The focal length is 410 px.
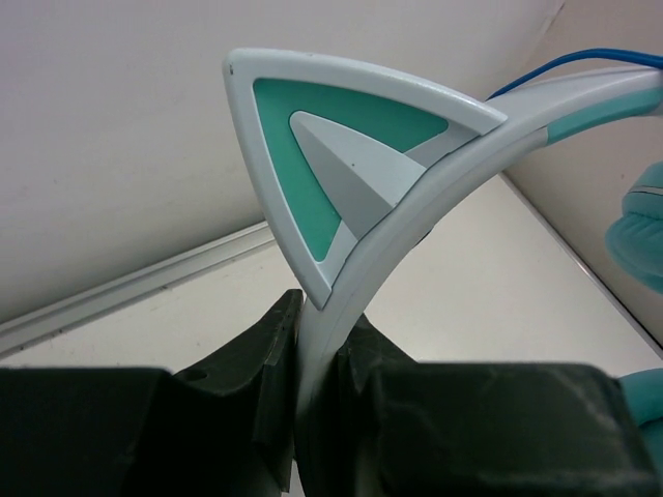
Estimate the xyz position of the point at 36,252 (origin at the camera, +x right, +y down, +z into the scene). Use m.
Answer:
(-0.382, -0.003, 0.513)

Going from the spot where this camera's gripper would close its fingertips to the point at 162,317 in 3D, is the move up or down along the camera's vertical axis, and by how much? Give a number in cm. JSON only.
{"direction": "down", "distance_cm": 7.6}

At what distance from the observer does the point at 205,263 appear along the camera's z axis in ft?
2.146

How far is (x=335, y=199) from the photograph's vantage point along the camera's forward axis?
0.089 meters

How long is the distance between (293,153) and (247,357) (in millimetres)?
45

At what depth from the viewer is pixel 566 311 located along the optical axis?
2.392ft

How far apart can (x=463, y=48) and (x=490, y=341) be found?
0.480 metres

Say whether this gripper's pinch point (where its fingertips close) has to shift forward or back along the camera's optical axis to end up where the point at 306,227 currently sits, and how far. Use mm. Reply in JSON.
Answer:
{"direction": "back", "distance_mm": 58}

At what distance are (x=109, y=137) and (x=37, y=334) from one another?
12.38 inches

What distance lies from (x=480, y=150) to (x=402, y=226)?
22 millimetres

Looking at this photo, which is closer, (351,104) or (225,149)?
(351,104)

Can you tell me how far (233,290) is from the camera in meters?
0.628

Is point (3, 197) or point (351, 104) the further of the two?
point (3, 197)

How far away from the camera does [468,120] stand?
8.2cm

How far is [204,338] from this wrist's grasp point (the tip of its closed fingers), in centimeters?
48.3

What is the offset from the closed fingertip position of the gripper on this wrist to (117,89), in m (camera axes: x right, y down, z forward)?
(-0.211, -0.181, 0.252)

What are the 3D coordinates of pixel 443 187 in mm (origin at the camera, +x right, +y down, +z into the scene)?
(22, -14, 83)

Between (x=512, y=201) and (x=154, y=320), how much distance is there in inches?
27.91

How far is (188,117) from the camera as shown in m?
0.475

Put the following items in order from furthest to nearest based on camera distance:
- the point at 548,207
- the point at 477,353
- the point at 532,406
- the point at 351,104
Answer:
the point at 548,207, the point at 477,353, the point at 351,104, the point at 532,406

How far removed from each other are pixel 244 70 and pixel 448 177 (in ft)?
0.153

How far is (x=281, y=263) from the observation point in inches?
26.25

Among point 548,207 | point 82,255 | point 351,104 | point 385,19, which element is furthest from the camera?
point 548,207

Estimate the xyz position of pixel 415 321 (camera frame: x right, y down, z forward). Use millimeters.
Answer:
(133, 110, 661)

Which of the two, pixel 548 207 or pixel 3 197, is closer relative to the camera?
pixel 3 197

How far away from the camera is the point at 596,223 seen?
0.790m

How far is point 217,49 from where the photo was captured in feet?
1.387
